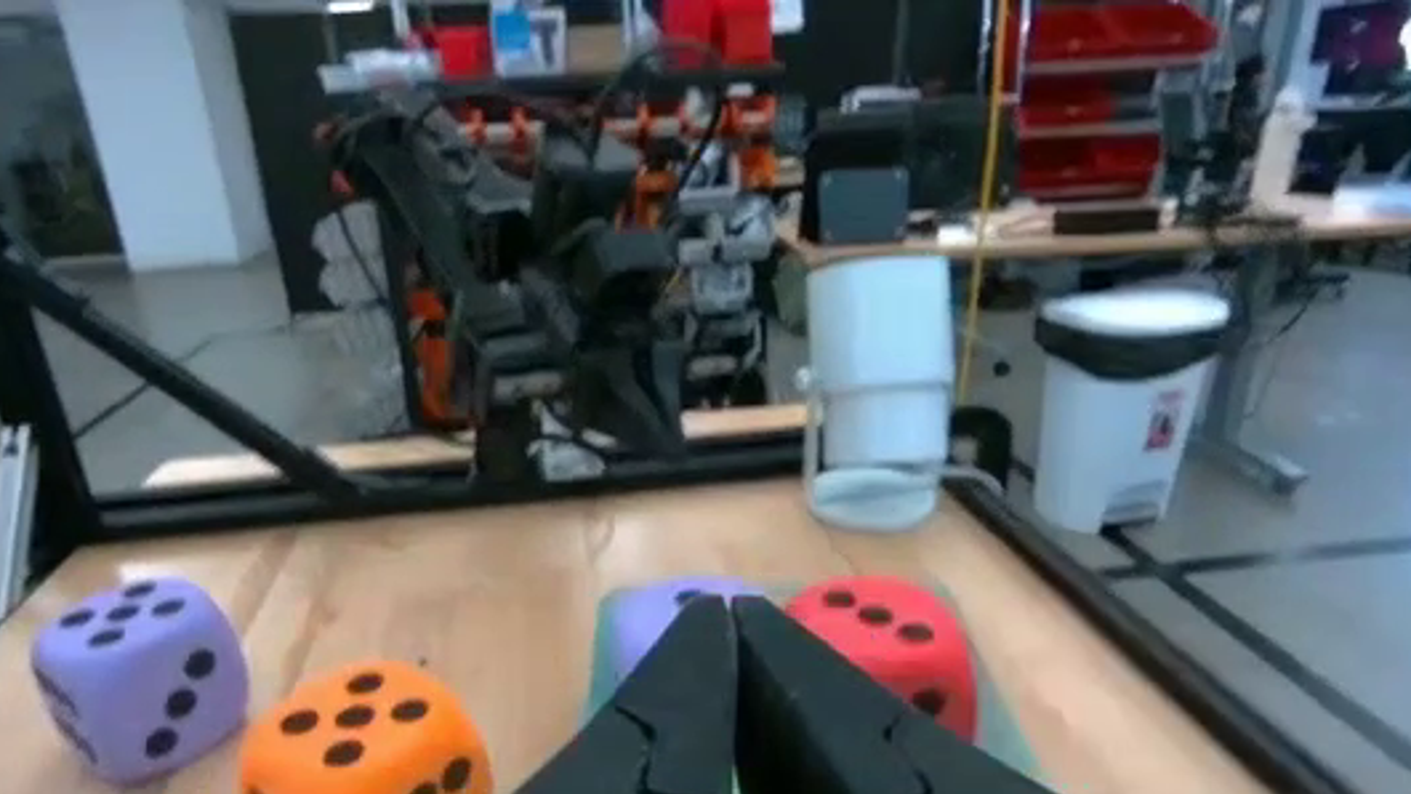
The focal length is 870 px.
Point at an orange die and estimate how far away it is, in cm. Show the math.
Location: (366, 744)
Edges: (246, 735), (480, 735)
Apparent span = 480 - 246 = 234 px
Real span ≈ 9.7 cm
Distance = focal length · real span / apparent span = 870 · 9.7 / 234 = 36.1 cm
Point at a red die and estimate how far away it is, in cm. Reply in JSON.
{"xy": [887, 624], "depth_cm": 40.4}
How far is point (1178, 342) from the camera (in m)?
2.04
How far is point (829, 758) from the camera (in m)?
0.07
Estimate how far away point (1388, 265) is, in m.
4.51
